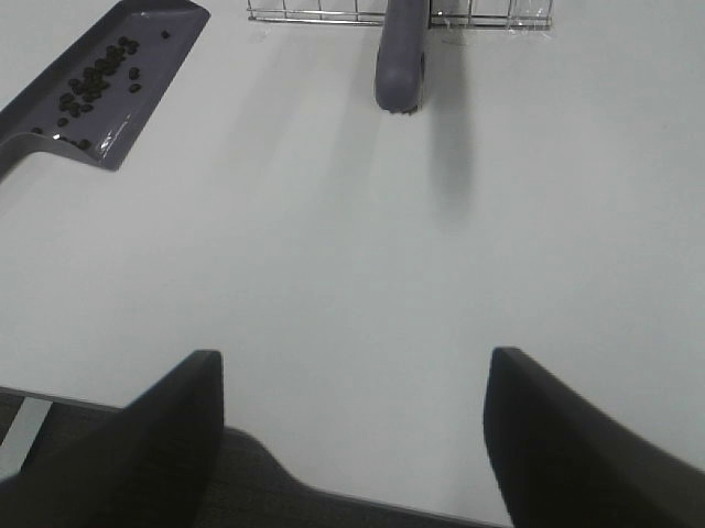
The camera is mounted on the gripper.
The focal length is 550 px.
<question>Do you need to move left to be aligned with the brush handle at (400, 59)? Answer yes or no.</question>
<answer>no</answer>
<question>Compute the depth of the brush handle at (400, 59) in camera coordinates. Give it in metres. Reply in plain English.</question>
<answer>The brush handle at (400, 59) appears at a camera distance of 0.309 meters.</answer>
